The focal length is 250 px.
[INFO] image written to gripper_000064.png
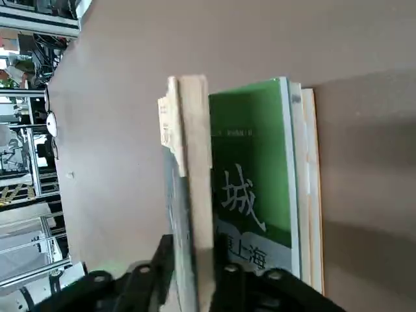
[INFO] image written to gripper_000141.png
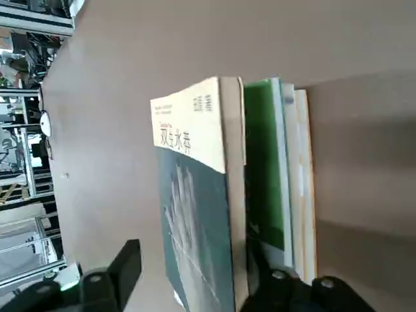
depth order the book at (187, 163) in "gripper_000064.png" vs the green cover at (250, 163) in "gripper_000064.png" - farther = green cover
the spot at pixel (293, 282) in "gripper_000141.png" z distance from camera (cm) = 9.9
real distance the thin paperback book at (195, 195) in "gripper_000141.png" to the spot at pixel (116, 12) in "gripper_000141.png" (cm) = 42.6
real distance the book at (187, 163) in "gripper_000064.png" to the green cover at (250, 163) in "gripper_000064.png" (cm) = 7.4
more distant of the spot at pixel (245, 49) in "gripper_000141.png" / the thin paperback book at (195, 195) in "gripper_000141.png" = spot at pixel (245, 49) in "gripper_000141.png"
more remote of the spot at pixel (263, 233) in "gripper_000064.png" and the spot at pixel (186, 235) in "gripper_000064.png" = spot at pixel (263, 233) in "gripper_000064.png"
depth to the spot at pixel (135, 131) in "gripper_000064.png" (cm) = 47.9
